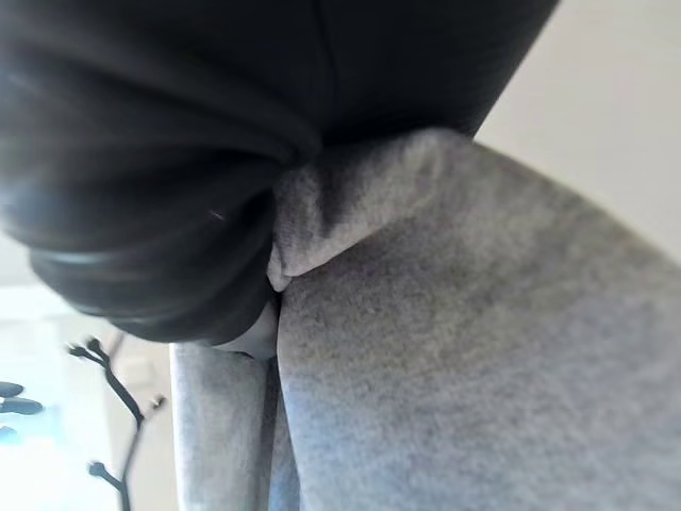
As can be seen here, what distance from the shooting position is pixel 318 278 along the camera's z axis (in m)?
0.090

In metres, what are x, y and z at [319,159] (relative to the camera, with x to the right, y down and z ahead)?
(-0.001, -0.029, 0.087)

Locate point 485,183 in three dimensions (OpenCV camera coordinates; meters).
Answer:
(0.042, -0.023, 0.087)

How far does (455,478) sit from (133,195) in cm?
9.7

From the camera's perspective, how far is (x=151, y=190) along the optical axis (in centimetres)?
6.2

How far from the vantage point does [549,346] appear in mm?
82

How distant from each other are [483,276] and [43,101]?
97 millimetres

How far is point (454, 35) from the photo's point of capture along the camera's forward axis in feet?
0.210

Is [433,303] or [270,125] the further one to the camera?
[433,303]

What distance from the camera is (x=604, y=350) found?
2.95 inches

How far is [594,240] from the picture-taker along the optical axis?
0.261 feet

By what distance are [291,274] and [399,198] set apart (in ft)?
0.117

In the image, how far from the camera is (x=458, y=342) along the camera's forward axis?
3.57 inches

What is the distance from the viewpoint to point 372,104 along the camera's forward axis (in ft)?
0.250

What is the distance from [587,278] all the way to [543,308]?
0.038ft

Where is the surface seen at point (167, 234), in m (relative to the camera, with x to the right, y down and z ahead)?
(-0.032, -0.007, 0.068)

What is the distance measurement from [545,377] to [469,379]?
0.67 inches

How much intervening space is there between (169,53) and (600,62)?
0.499m

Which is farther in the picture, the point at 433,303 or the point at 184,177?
the point at 433,303

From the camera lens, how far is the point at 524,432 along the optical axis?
8.0cm

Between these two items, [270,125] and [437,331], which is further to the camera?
[437,331]
